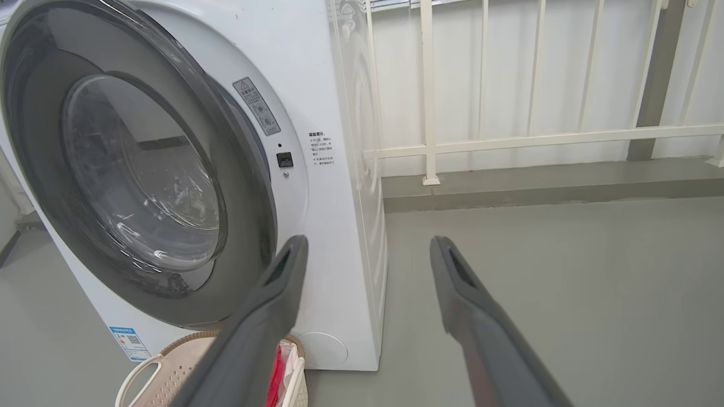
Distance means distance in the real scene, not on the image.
The point at 525,108 and the point at 584,398 sit about 1148 mm from each other.
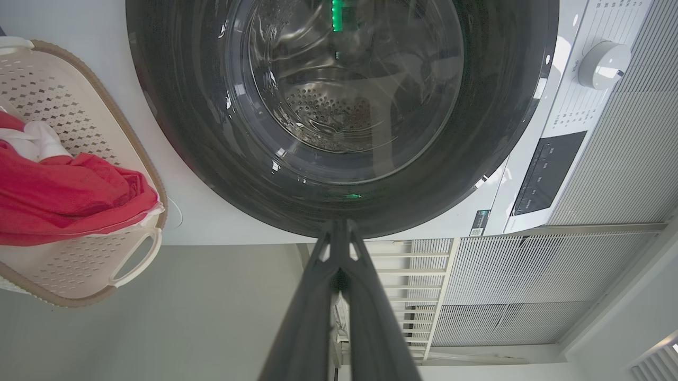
The point at 412,30 and the point at 156,56 sit about 323 mm from each other.
